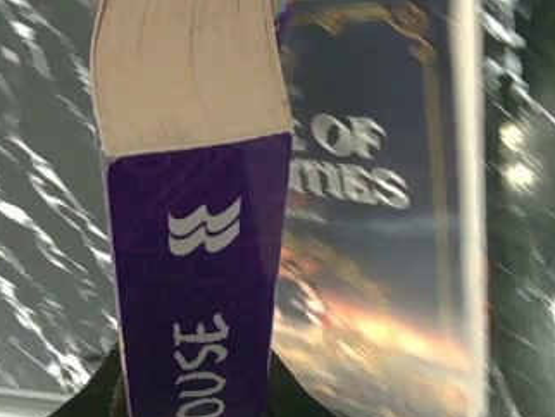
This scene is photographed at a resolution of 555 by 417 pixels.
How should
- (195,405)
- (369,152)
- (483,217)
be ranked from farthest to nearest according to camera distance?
1. (483,217)
2. (369,152)
3. (195,405)

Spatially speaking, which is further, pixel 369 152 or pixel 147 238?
pixel 369 152

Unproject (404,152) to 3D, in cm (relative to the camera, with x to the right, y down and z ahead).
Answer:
(4.1, -1.8, 23.0)

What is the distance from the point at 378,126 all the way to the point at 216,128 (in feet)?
0.548

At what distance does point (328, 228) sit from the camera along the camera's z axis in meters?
0.268

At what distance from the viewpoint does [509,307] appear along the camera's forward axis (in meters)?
0.281

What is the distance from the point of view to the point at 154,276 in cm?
7.4

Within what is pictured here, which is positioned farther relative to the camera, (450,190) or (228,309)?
(450,190)

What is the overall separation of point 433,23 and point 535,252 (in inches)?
4.13

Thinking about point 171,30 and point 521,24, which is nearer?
point 171,30

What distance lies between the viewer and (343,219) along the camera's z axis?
0.858 feet

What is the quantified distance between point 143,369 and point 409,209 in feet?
0.566

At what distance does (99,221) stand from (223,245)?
0.321 metres

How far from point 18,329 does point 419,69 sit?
16.56 inches

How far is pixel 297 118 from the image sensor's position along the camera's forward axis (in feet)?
0.800

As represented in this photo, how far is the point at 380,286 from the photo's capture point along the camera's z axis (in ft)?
0.894

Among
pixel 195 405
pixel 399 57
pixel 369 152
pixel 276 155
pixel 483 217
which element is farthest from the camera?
pixel 483 217

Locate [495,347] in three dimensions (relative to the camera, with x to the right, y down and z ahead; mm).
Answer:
(94, 60, 298)

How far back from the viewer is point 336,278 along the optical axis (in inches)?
11.12

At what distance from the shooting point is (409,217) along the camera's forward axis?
24.5cm

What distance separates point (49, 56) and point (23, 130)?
6.1 centimetres

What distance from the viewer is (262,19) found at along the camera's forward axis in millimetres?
76

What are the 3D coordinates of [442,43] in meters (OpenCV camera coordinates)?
(0.047, -0.047, 0.203)
